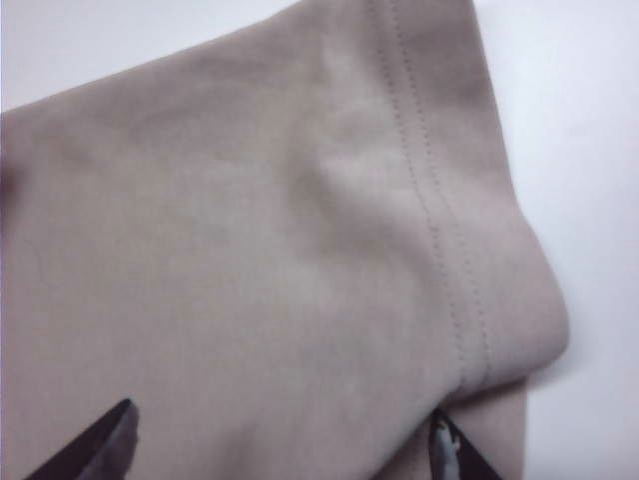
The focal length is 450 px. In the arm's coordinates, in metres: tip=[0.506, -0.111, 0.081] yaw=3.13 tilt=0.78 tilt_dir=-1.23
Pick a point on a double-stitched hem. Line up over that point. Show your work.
Double-stitched hem: at (439, 220)
Going straight down, the gripper lands at: (332, 392)
Gap right in the picture ≈ 0.030 m
Gap up in the picture ≈ 0.046 m
Picture right, in the arm's axes = (cos(yaw), sin(yaw)) = (cos(3.13), sin(3.13)) = (-1.000, 0.012)
Picture up, in the arm's axes = (-sin(yaw), cos(yaw)) = (-0.012, -1.000)
Move = gap right · picture right + gap up · picture up = 0.030 · (-1.000, 0.012) + 0.046 · (-0.012, -1.000) = (-0.031, -0.046) m
New position = tip + move = (0.506, -0.111) + (-0.031, -0.046) = (0.475, -0.157) m
Length of the move = √((-0.031)² + (-0.046)²) = 0.055 m
Lined up already (within 0.02 m)? 0.055 ≥ 0.02, so no
